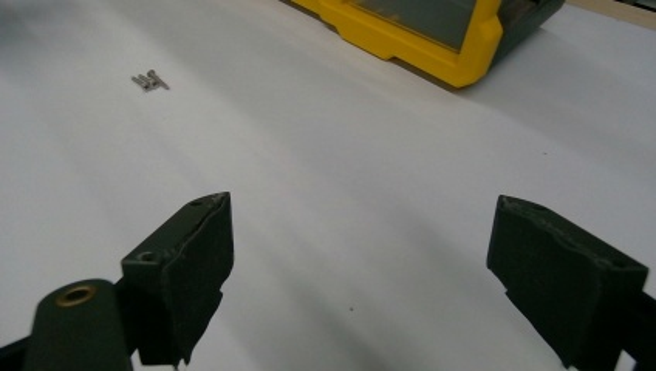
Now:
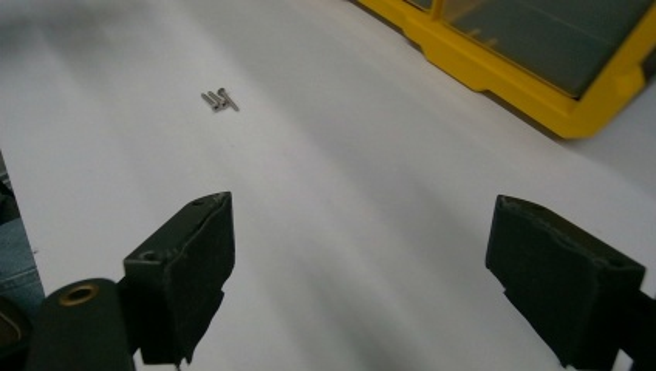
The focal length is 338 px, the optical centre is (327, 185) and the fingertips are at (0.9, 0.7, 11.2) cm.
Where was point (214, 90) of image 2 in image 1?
[143, 72]
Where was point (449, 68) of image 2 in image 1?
[361, 43]
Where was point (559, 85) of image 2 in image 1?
[446, 43]
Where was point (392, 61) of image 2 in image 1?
[311, 41]
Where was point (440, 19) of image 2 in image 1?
[348, 1]
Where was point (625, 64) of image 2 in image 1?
[483, 12]
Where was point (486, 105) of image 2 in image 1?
[394, 70]
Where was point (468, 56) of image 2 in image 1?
[374, 29]
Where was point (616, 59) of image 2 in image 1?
[476, 10]
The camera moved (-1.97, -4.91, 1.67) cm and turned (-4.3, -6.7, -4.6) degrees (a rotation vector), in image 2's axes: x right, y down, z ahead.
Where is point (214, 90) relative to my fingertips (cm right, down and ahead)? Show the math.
Match in image 1: (143, 72)
Lens distortion: small
Without the rotation = (143, 72) rotated by (4.3, 6.7, 4.6) degrees = (197, 37)
Disparity in y = 37 − 90 = -53 px
Pixels from centre = 37 − 185 = -148 px
Depth = (focal length × move down − pixels from centre × move ahead) ÷ disparity = (338 × (-4.91) − (-148) × 1.67) ÷ (-53) = (-1659.58 − (-247.16)) ÷ (-53) = -1412.42 ÷ (-53) = 26.6 cm
Right of the camera = (x − centre x) × depth ÷ focal length = (214 − 327) × 26.6 ÷ 338 = -8.9 cm
Down from the camera = (y − centre y) × depth ÷ focal length = (90 − 185) × 26.6 ÷ 338 = -7.5 cm
Offset = (right, down, depth) − fingertips = (-8.9, -7.5, 26.6) − (0.9, 0.7, 11.2) = (-9.8, -8.2, 15.4) cm
Would the fingertips close on that exact spot? no
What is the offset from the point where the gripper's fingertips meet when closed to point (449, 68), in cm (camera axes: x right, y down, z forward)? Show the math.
Match in image 1: (361, 43)
Lens distortion: small
Without the rotation = (361, 43) rotated by (4.3, 6.7, 4.6) degrees = (417, 14)
Disparity in y = 14 − 68 = -54 px
Pixels from centre = 14 − 185 = -171 px
Depth = (focal length × move down − pixels from centre × move ahead) ÷ disparity = (338 × (-4.91) − (-171) × 1.67) ÷ (-54) = (-1659.58 − (-285.57)) ÷ (-54) = -1374.01 ÷ (-54) = 25.4 cm
Right of the camera = (x − centre x) × depth ÷ focal length = (449 − 327) × 25.4 ÷ 338 = 9.2 cm
Down from the camera = (y − centre y) × depth ÷ focal length = (68 − 185) × 25.4 ÷ 338 = -8.8 cm
Offset = (right, down, depth) − fingertips = (9.2, -8.8, 25.4) − (0.9, 0.7, 11.2) = (8.3, -9.5, 14.2) cm
Would the fingertips close on that exact spot? no
